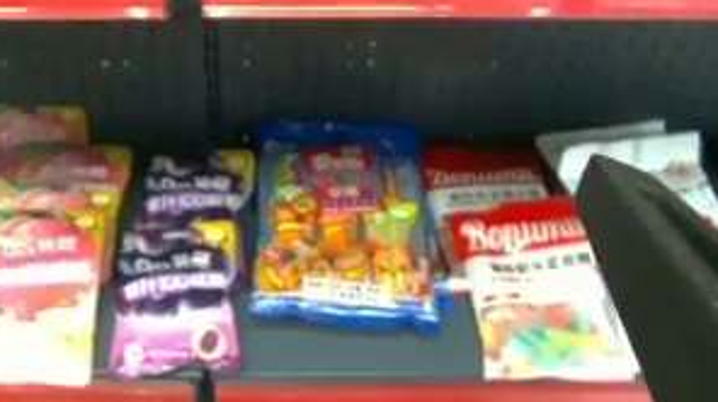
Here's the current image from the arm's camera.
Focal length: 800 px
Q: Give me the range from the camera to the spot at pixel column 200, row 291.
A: 68.3 centimetres
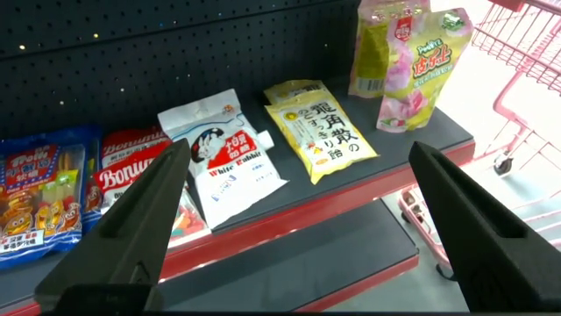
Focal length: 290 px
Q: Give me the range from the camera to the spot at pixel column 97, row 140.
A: 51.6 centimetres
